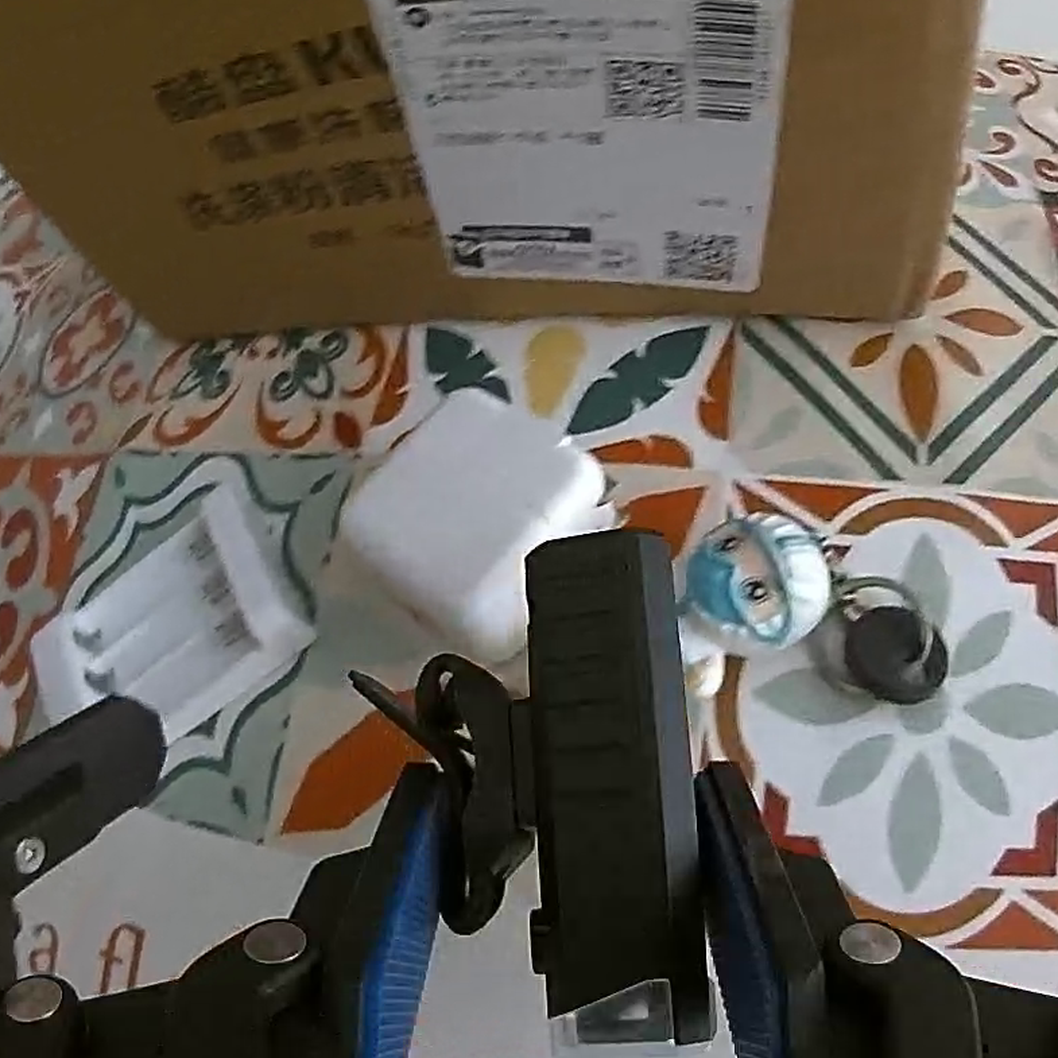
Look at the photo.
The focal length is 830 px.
Q1. The black bike light at (604, 764): how wide?
A1. 2.0 cm.

Q2. Which one's further back, the black bike light at (604, 764) or the white power adapter at (469, 515)?
A2. The white power adapter.

Q3. How far is the small figurine keychain at (760, 589) from where the picture was taken?
A3. 14.8 cm.

Q4. Give me the depth of the large open cardboard box at (502, 49).
A4. 13.1 cm.

Q5. What is the true 3D distance from the small figurine keychain at (760, 589) to the black bike light at (604, 764)?
A5. 5.8 cm.

